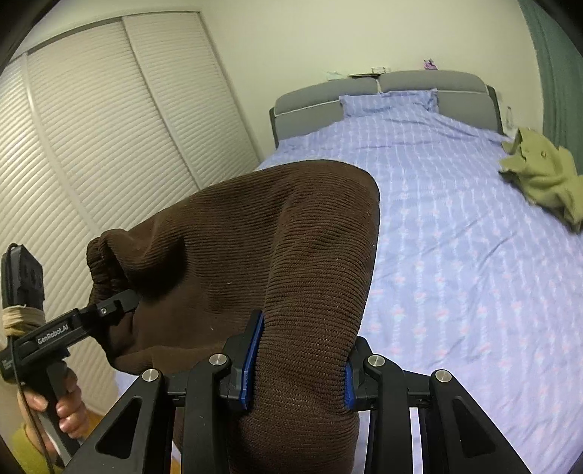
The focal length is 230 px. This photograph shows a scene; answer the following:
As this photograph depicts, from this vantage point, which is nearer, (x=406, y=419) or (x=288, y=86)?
(x=406, y=419)

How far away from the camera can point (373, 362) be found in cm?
6.9

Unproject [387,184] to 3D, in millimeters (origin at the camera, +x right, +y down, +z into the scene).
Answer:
(352, -197, 785)

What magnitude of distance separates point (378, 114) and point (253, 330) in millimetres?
1589

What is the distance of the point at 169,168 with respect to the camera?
148.7cm

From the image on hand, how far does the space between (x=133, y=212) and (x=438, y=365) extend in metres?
1.615

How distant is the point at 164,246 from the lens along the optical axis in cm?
14.6

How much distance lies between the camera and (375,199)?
0.371 feet

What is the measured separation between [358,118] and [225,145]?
1254 mm

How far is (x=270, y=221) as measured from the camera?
0.126 meters

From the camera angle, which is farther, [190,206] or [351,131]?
[351,131]

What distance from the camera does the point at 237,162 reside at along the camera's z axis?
7.156 ft

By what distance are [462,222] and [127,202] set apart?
5.440ft

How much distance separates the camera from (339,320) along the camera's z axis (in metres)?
0.081

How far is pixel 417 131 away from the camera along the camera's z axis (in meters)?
1.069

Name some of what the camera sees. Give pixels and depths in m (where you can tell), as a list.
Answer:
- bed (461, 227): 0.519 m
- green garment (544, 179)

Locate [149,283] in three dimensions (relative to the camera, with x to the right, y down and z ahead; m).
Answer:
(-0.113, 0.035, 0.156)

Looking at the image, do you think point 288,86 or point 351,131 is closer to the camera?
point 351,131
